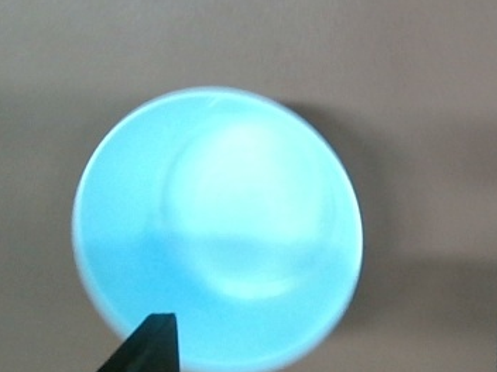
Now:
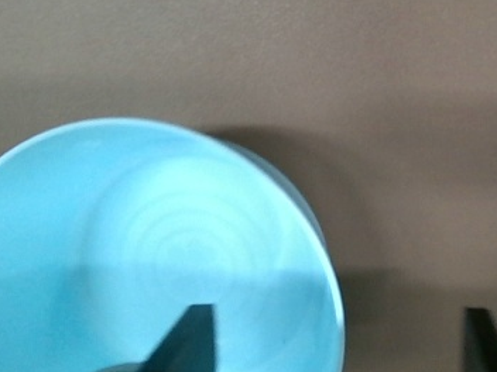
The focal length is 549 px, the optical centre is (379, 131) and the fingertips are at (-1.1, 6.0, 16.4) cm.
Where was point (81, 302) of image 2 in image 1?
[166, 244]
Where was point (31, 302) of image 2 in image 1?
[136, 245]
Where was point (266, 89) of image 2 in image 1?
[304, 74]
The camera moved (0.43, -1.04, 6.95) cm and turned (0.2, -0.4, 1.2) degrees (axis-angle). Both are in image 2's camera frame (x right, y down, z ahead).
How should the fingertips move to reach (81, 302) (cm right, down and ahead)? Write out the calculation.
Match in image 1: (166, 244)
Lens distortion: small
Corrected for the turn = (166, 244) rotated by (-0.2, 0.4, -1.2) degrees = (173, 250)
Shift in x = 173 − 81 = 92 px
Pixels from centre = 173 − 379 = -206 px
Depth = (focal length × move right − pixels from centre × move ahead) ÷ shift = (549 × 0.43 − (-206) × 6.95) ÷ 92 = (236.07 − (-1431.7)) ÷ 92 = 1667.77 ÷ 92 = 18.1 cm
Right of the camera = (x − centre x) × depth ÷ focal length = (81 − 379) × 18.1 ÷ 549 = -9.8 cm
Down from the camera = (y − centre y) × depth ÷ focal length = (302 − 131) × 18.1 ÷ 549 = 5.6 cm
Offset = (right, down, depth) − fingertips = (-9.8, 5.6, 18.1) − (-1.1, 6.0, 16.4) = (-8.7, -0.4, 1.7) cm
Would the fingertips close on that exact spot? no
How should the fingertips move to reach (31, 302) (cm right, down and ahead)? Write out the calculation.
Match in image 1: (136, 245)
Lens distortion: small
Corrected for the turn = (136, 245) rotated by (-0.2, 0.4, -1.2) degrees = (143, 252)
Shift in x = 143 − 31 = 112 px
Pixels from centre = 143 − 379 = -236 px
Depth = (focal length × move right − pixels from centre × move ahead) ÷ shift = (549 × 0.43 − (-236) × 6.95) ÷ 112 = (236.07 − (-1640.2)) ÷ 112 = 1876.27 ÷ 112 = 16.8 cm
Right of the camera ≈ -10.8 cm
Down from the camera ≈ 5.3 cm
Offset = (right, down, depth) − fingertips = (-10.8, 5.3, 16.8) − (-1.1, 6.0, 16.4) = (-9.7, -0.7, 0.4) cm
Would the fingertips close on that exact spot? no
